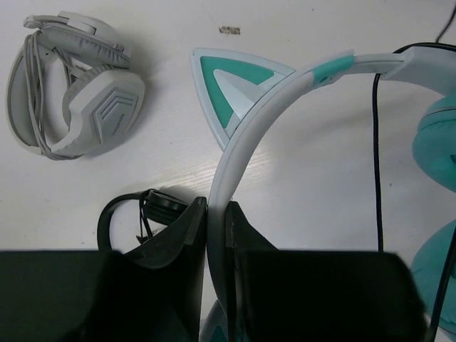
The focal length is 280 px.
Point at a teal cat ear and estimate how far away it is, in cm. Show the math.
Position in the image: (231, 80)
Endpoints: (193, 51), (253, 105)
Size in the image = sqrt((253 - 193)**2 + (105 - 51)**2) = 81 px
True size ~ 4.0 cm
Distance = focal length * true size / size in the image = 280 * 4.0 / 81 = 13.8 cm
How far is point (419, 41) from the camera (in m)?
0.348
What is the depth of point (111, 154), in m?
0.431
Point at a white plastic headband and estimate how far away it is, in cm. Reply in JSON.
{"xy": [426, 67], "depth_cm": 14.1}
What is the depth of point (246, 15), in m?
0.389
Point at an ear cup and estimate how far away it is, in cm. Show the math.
Position in the image: (434, 142)
Endpoints: (434, 103), (434, 179)
Size in the image = 179 - 103 = 76 px
True size ~ 4.3 cm
Distance = focal length * true size / size in the image = 280 * 4.3 / 76 = 15.8 cm
